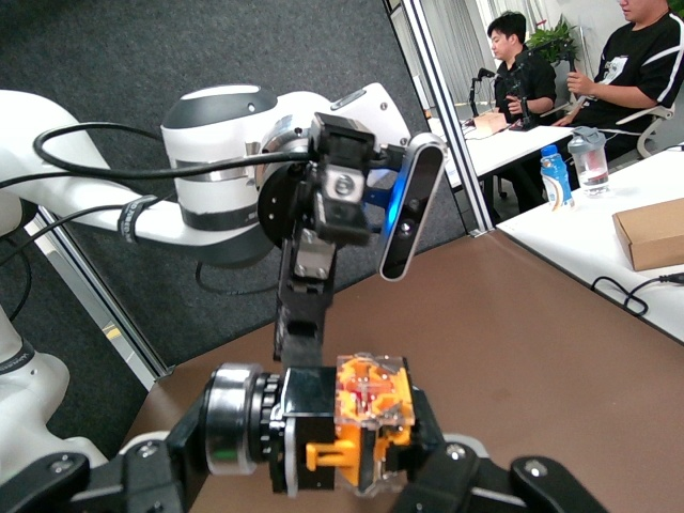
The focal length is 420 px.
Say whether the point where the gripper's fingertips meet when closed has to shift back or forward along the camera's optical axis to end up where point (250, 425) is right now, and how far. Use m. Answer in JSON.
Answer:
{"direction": "back", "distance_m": 0.044}

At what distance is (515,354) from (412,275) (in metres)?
0.505

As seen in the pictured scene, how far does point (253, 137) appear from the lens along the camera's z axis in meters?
0.331

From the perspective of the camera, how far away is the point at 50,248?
1.199 meters

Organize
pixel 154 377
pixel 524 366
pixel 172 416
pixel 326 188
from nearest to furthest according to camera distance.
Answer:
pixel 326 188
pixel 524 366
pixel 172 416
pixel 154 377

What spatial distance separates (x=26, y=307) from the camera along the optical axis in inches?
41.82

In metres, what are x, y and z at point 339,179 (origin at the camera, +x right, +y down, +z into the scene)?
(-0.003, -0.047, 0.243)

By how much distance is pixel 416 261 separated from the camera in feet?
4.383

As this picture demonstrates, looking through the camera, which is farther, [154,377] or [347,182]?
[154,377]

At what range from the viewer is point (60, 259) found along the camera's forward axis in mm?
1212

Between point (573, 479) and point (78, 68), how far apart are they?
4.686 feet

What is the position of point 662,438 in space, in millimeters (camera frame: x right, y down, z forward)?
(421, 239, 544)

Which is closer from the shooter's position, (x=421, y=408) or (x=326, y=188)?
(x=421, y=408)

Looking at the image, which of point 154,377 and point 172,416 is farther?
point 154,377

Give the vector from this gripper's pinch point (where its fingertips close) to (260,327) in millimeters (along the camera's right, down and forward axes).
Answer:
(-275, 175, 1240)

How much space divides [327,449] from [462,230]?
1.323 meters

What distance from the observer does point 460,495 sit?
0.091m

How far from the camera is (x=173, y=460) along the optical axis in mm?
113

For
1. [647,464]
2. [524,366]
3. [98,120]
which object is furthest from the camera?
[98,120]

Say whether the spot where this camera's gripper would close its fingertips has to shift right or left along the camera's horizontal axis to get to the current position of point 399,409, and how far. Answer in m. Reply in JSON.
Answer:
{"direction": "right", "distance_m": 0.027}

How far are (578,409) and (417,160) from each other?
566mm

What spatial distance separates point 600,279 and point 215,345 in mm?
1145

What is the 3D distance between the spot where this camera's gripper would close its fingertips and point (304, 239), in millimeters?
163

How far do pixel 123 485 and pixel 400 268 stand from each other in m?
0.237

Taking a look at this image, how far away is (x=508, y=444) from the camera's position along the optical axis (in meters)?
0.630

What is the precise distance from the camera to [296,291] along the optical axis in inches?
13.83

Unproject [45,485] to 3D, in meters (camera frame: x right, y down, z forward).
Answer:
(-0.071, 0.054, 0.097)
